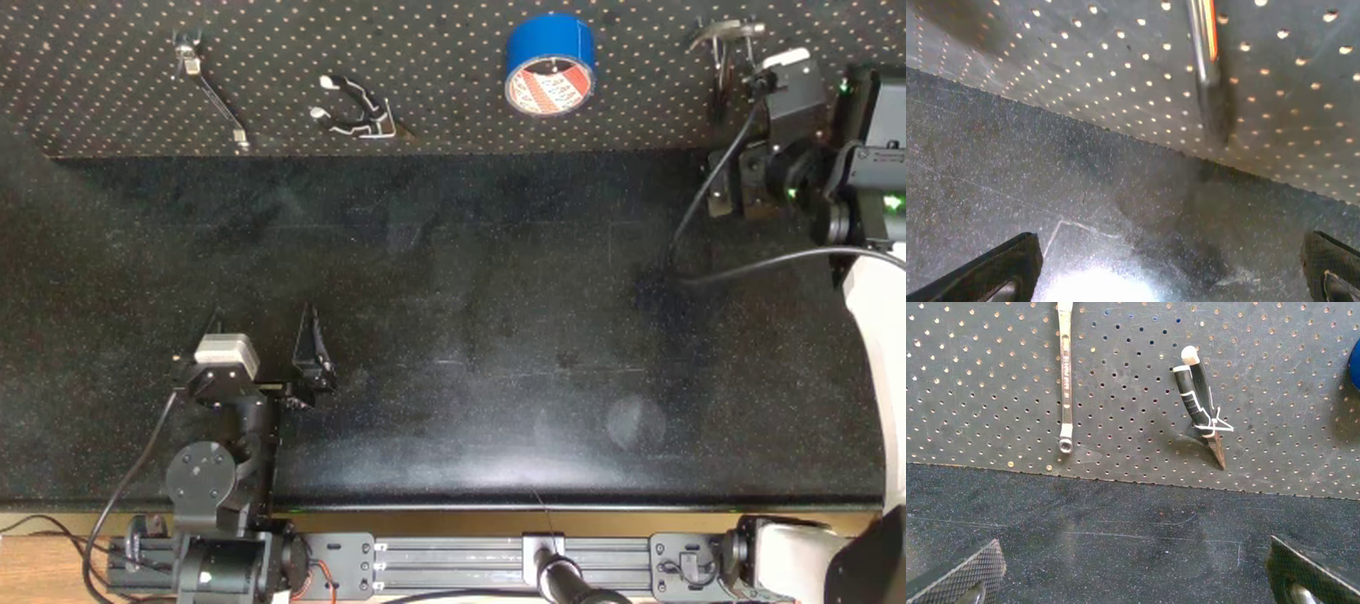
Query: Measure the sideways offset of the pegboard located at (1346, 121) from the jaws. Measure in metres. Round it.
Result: Right: 0.10 m.
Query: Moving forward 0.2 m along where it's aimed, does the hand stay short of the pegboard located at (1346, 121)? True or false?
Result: False.
